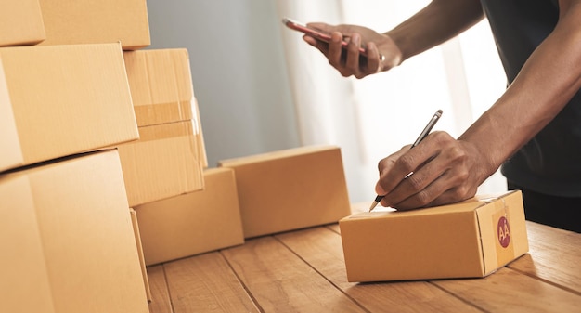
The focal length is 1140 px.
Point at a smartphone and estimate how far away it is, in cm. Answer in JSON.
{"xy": [317, 34], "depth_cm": 149.6}
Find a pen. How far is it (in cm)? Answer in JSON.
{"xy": [415, 144], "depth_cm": 119.5}
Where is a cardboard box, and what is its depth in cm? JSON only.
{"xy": [435, 240], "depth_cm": 112.2}
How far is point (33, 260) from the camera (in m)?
1.00
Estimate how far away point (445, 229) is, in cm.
111.4
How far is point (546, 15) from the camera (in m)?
1.35
